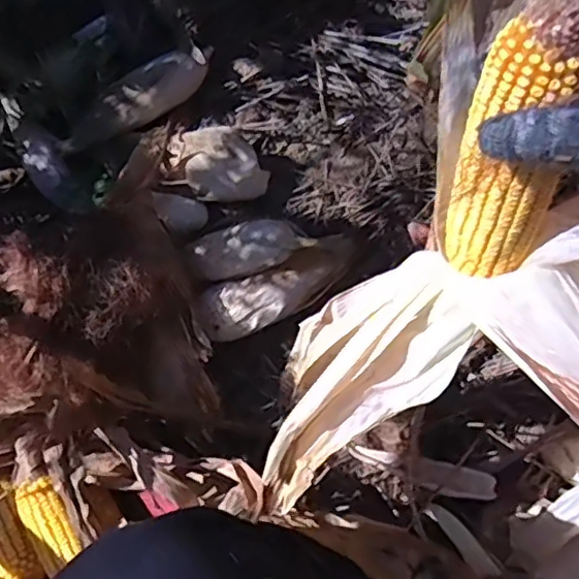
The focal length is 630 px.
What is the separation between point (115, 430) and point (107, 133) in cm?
34.7

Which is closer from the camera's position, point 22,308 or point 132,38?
point 22,308

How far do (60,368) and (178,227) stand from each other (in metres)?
0.227

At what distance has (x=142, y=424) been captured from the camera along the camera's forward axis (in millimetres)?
688

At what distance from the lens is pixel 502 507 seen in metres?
0.740

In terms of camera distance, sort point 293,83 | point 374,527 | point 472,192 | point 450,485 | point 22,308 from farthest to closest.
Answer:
point 293,83 > point 450,485 > point 374,527 > point 22,308 > point 472,192

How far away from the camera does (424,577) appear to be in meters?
0.678

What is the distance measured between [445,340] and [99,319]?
330 millimetres

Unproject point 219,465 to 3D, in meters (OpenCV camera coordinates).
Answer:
(-0.073, 0.183, 0.651)

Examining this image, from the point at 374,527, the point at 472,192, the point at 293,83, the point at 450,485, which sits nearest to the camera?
the point at 472,192

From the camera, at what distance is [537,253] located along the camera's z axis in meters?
0.448

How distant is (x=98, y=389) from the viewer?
61.2 centimetres

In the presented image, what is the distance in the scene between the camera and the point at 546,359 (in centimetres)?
44.6

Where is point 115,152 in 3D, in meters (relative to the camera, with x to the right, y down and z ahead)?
(-0.208, -0.163, 0.745)

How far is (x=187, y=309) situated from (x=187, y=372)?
0.241 feet

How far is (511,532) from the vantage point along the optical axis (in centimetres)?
72.0

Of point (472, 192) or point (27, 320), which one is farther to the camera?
point (27, 320)

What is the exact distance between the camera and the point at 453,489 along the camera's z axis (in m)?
0.719

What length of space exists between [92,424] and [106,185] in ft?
0.856

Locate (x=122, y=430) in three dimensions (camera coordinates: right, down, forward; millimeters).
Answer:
(-166, 140, 623)

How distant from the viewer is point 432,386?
0.468m

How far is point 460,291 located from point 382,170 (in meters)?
0.364
